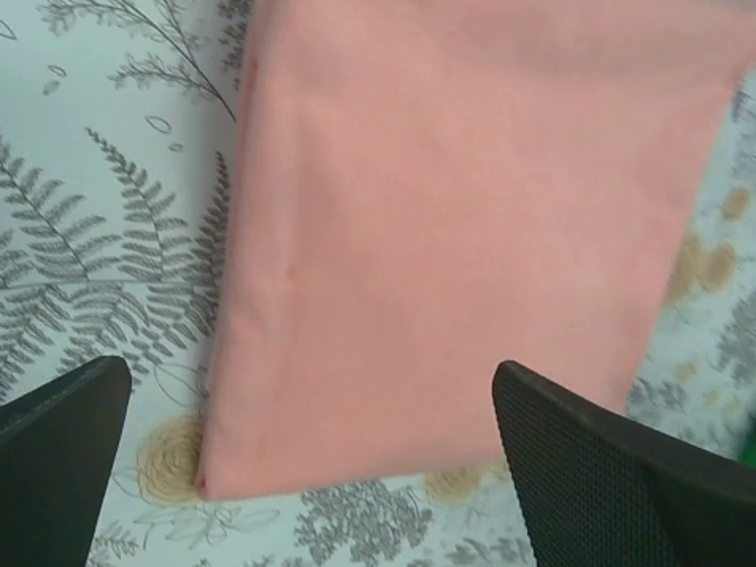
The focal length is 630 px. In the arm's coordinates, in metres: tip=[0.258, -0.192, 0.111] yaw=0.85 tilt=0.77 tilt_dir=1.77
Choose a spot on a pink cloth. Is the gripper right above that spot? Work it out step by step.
Pink cloth: at (488, 94)
Where the gripper would land: (181, 285)
Offset right in the image ≈ 0.105 m
Offset up in the image ≈ 0.067 m
Image right, in the arm's axes = (cos(yaw), sin(yaw)) = (cos(0.85), sin(0.85)) = (0.660, 0.751)
Image up, in the arm's axes = (-sin(yaw), cos(yaw)) = (-0.751, 0.660)
Move = offset right * image right + offset up * image up = 0.105 * (0.660, 0.751) + 0.067 * (-0.751, 0.660) = (0.019, 0.123) m
New position = tip + move = (0.258, -0.192) + (0.019, 0.123) = (0.277, -0.069) m
Distance to move = sqrt(0.019^2 + 0.123^2) = 0.124 m
Lined up (within 0.02 m)? 0.124 >= 0.02, so no
